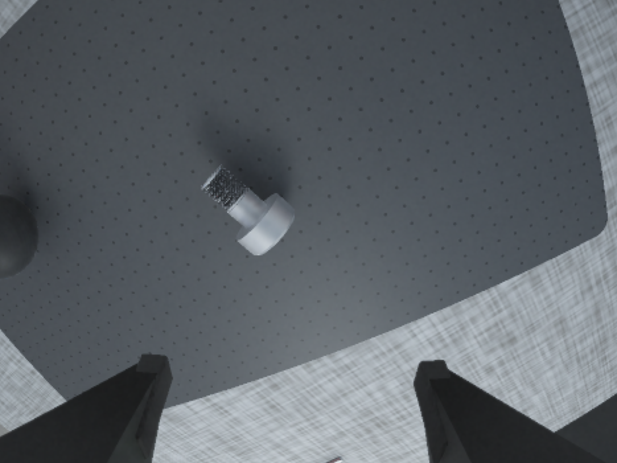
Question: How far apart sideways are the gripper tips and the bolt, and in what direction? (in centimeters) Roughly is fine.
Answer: left 2 cm

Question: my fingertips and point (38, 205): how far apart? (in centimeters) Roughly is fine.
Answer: roughly 20 cm

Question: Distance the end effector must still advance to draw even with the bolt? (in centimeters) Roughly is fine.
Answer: roughly 11 cm

